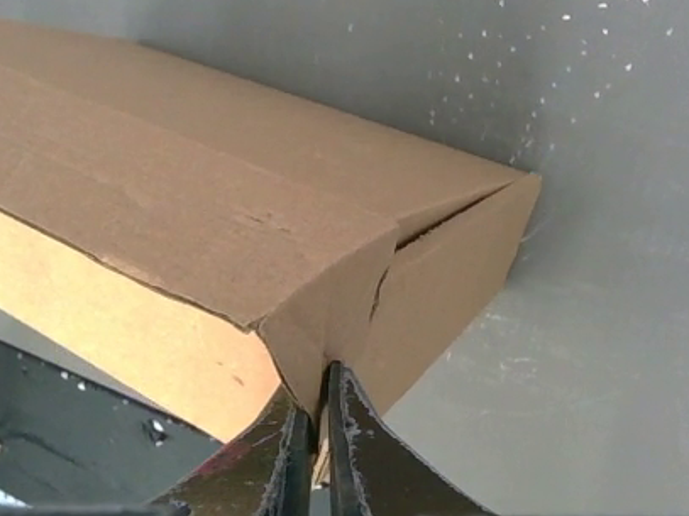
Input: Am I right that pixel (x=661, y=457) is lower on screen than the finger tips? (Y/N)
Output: Y
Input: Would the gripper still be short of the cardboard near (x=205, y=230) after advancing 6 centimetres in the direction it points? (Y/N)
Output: N
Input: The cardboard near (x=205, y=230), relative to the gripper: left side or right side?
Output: left
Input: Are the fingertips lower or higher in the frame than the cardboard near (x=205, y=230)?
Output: lower
